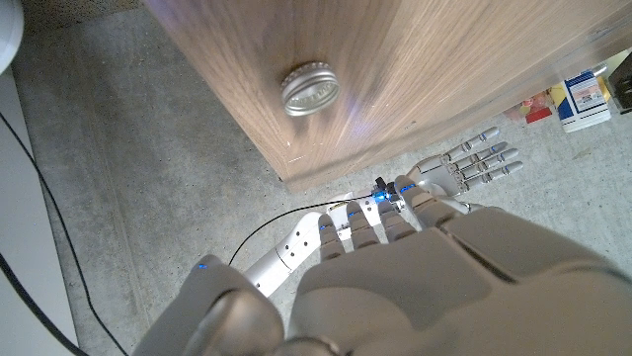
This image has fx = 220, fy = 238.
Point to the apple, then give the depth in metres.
I can't see the apple here.

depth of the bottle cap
0.129 meters

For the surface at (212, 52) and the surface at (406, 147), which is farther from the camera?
The surface at (406, 147)

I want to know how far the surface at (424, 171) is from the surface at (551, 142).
0.909 meters

